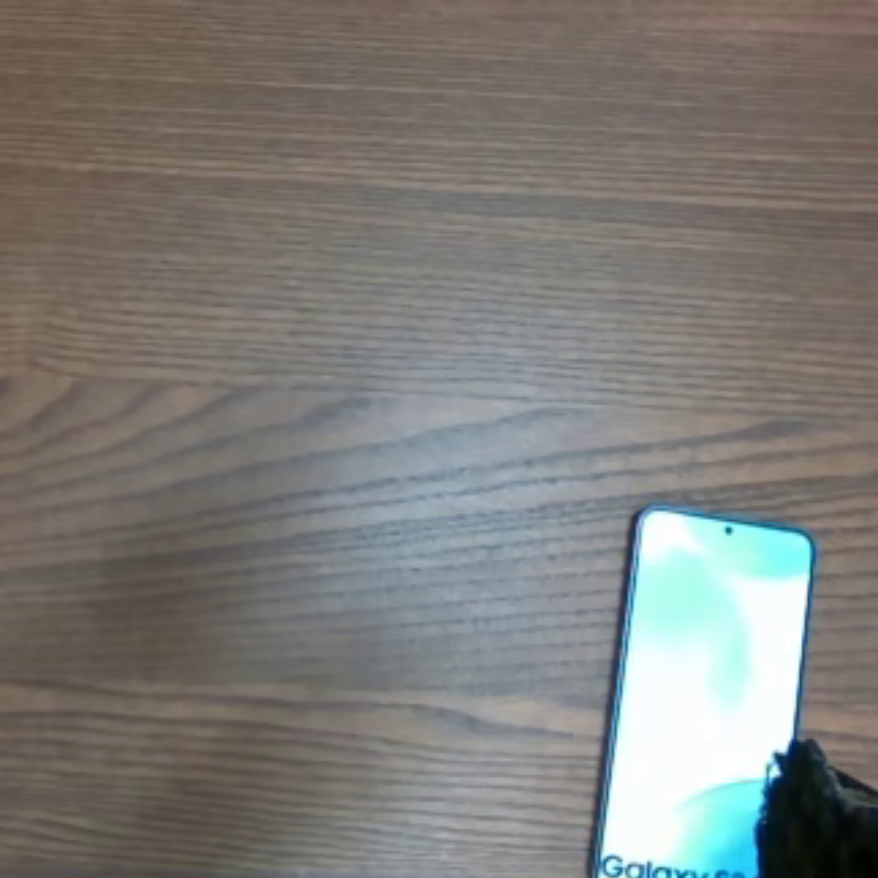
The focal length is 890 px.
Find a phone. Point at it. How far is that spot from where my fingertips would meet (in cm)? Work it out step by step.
Where the fingertips would meet: at (349, 803), depth ≈ 9.5 cm
Phone: at (721, 574), depth ≈ 36.0 cm
Ahead = object depth - fingertip depth = 36.0 - 9.5 = 26.5 cm
Right of the fingertips ≈ 14.9 cm
Down from the fingertips ≈ 0.1 cm
Straight-line distance = √(ahead² + right² + down²) = √(26.5² + 14.9² + 0.1²) = 30.4 cm
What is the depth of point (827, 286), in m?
0.384
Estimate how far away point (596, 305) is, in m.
0.377
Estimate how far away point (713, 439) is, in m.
0.374
